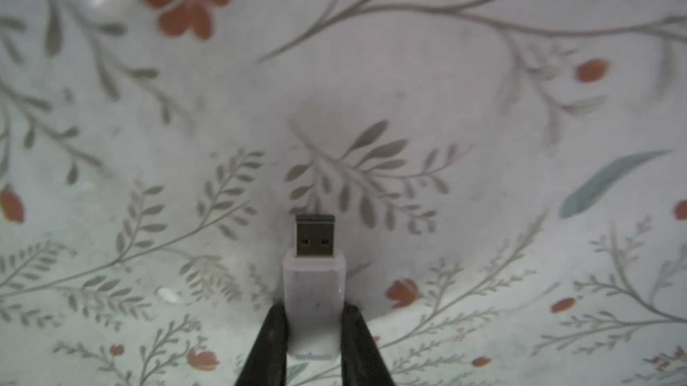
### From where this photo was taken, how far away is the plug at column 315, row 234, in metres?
From where the picture was taken, the plug at column 315, row 234 is about 0.083 m away.

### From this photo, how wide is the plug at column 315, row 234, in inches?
A grasp on the plug at column 315, row 234 requires a jaw opening of about 0.8 in.

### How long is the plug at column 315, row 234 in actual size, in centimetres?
The overall length of the plug at column 315, row 234 works out to 5.1 cm.

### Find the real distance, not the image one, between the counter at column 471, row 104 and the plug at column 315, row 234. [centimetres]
The actual distance between the counter at column 471, row 104 and the plug at column 315, row 234 is close to 5.6 cm.

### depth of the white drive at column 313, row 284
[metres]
The white drive at column 313, row 284 is at a depth of 0.084 m.

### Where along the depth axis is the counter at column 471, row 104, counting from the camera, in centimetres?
Along the camera's viewing axis, the counter at column 471, row 104 is 7.2 cm out.

